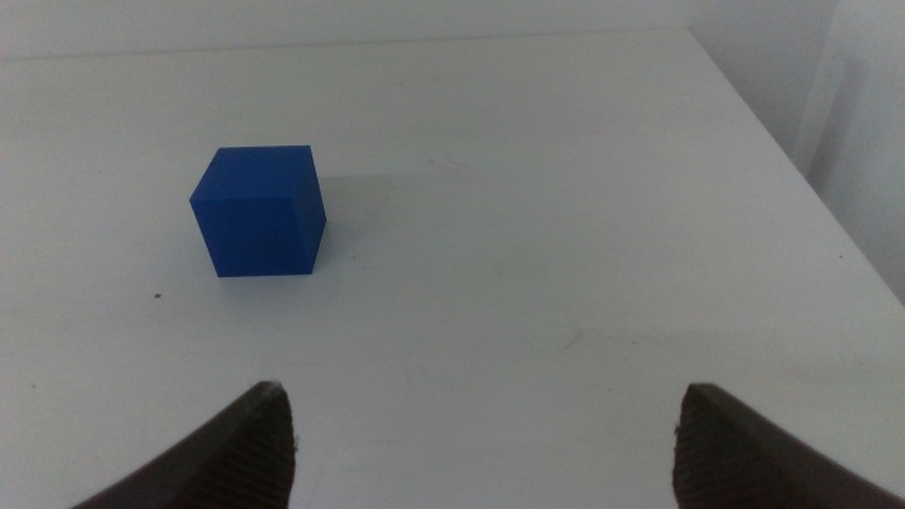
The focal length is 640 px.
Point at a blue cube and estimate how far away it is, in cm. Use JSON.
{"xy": [260, 209], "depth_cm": 31.9}
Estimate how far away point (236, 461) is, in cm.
9.0
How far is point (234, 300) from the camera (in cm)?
33.6
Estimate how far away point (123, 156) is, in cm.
45.3
